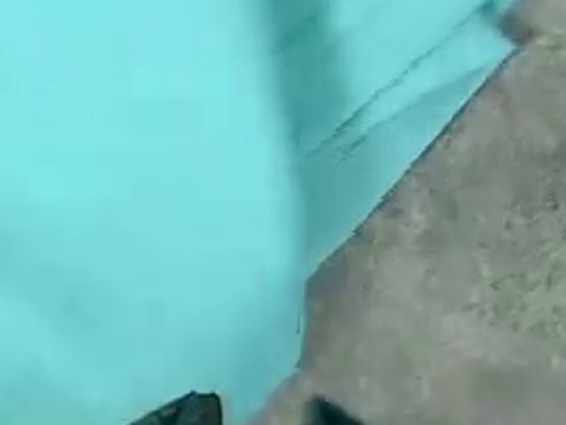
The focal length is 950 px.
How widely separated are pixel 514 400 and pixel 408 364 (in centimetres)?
2.6

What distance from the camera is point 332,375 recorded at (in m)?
0.205

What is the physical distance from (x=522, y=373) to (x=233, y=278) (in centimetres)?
6.8

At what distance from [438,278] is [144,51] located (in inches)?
2.97

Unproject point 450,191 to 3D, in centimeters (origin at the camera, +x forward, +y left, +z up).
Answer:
(19.4, -3.4, 0.4)

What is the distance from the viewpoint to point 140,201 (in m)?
0.189

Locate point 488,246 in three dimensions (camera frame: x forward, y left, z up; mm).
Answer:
(198, -43, -7)

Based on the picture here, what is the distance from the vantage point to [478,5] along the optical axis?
18.2 centimetres

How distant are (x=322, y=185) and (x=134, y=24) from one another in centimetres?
4.7

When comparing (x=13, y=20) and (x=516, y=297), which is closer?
(x=13, y=20)

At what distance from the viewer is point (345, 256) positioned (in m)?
0.197

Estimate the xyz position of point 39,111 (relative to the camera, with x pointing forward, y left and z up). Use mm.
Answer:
(184, 47, 19)

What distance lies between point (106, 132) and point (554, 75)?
0.088 meters

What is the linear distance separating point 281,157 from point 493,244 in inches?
1.90

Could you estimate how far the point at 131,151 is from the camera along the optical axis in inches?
7.34

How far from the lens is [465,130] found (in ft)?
0.623

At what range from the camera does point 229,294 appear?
0.640 feet

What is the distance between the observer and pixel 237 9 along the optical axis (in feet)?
0.593

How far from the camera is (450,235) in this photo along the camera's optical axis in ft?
0.645
